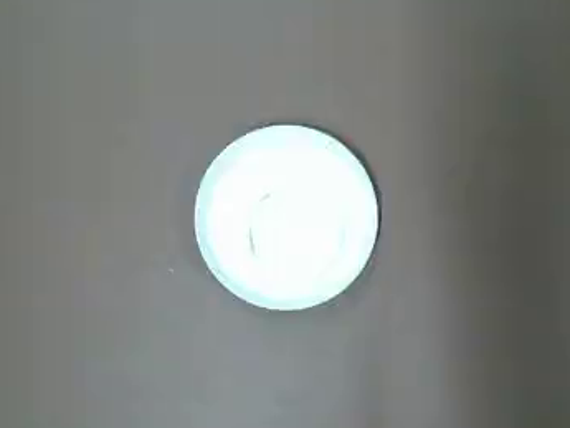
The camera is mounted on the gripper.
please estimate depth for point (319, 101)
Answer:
Depth: 0.666 m.
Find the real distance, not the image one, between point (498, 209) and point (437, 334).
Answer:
Close to 0.141 m.
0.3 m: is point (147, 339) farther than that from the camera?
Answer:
yes
